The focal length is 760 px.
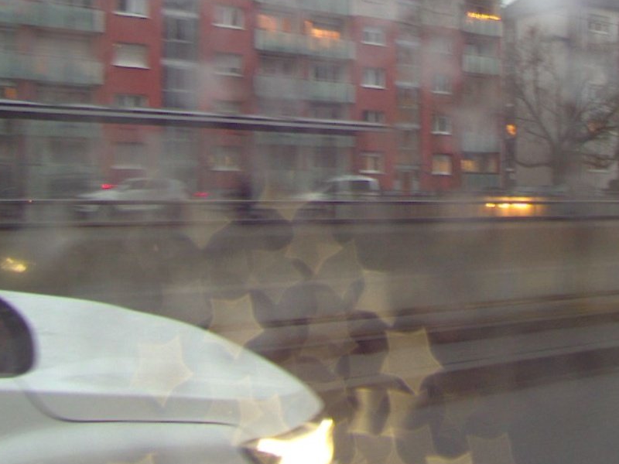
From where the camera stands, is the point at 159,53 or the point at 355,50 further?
the point at 355,50

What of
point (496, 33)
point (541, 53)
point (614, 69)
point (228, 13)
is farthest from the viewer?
point (541, 53)

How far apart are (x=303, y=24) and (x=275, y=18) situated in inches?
68.3

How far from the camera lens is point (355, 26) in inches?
1860

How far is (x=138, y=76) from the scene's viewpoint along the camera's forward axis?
4037cm

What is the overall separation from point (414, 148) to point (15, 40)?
84.6 ft

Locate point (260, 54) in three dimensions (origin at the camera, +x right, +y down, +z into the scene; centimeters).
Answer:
(-299, -1034, 4534)

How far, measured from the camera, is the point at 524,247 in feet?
22.0

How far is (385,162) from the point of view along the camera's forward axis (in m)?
49.2

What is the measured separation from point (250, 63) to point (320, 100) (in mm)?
5806

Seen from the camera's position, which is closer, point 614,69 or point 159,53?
point 159,53

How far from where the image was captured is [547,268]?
699 cm

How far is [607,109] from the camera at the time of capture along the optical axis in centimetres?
5091

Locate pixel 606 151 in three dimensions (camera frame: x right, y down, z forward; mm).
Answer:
(21647, -5686, 55376)

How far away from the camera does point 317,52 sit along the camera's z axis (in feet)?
154

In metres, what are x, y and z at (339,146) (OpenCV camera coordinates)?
(0.76, -2.16, 19.68)

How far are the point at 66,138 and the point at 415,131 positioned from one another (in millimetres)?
22772

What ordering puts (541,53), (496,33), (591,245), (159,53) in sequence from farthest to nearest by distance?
(541,53) > (496,33) > (159,53) > (591,245)

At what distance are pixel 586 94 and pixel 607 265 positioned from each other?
2204 inches

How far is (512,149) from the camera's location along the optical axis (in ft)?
210

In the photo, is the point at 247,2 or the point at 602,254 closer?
the point at 602,254

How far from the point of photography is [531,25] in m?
55.2

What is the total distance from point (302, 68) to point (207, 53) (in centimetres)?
617
